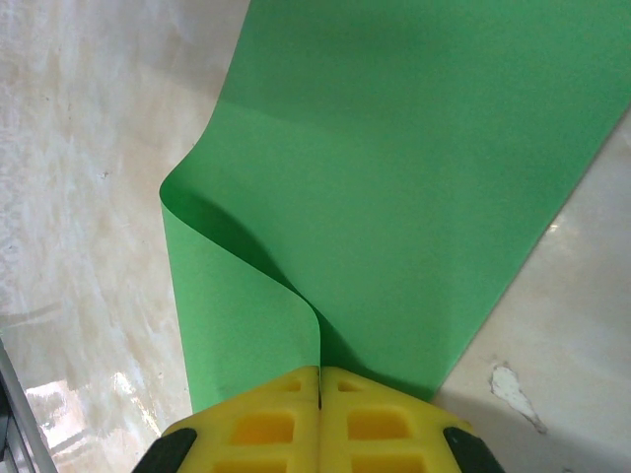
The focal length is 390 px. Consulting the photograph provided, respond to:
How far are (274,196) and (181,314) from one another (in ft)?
0.19

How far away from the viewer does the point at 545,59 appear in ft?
0.21

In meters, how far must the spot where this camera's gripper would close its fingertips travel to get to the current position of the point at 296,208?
0.04

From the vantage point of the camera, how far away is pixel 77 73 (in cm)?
19.7

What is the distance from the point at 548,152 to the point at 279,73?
70mm

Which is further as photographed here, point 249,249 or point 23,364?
point 23,364

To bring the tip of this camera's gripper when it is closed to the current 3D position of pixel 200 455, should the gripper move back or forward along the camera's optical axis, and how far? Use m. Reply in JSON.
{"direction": "back", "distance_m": 0.036}

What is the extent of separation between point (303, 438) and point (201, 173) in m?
0.09

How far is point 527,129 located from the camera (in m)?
0.07

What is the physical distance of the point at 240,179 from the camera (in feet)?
0.38

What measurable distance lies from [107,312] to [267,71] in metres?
0.13

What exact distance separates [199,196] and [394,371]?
82 millimetres

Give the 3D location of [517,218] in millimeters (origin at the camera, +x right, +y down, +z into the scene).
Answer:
(36, -4, 69)

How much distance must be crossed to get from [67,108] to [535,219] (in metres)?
0.23

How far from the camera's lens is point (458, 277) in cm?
7.5

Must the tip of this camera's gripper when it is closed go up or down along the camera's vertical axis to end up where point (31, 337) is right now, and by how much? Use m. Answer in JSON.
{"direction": "down", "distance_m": 0.028}

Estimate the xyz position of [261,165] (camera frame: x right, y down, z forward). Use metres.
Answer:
(-0.015, -0.021, 0.109)

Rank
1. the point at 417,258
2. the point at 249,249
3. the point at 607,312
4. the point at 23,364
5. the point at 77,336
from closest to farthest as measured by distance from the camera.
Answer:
the point at 607,312 < the point at 417,258 < the point at 249,249 < the point at 77,336 < the point at 23,364

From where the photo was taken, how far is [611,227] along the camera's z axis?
0.06 meters

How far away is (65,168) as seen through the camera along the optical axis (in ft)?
0.68

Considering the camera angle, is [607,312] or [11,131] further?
[11,131]

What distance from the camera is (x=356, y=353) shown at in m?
0.09

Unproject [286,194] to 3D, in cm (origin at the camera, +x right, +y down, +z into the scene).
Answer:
(-0.8, -1.2, 10.3)

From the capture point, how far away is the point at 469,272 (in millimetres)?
74

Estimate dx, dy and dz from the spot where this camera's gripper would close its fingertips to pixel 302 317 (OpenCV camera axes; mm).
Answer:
(-4, -16, 4)

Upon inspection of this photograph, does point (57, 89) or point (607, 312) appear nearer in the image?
point (607, 312)

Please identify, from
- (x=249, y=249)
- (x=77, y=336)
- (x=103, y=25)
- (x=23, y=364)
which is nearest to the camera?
(x=249, y=249)
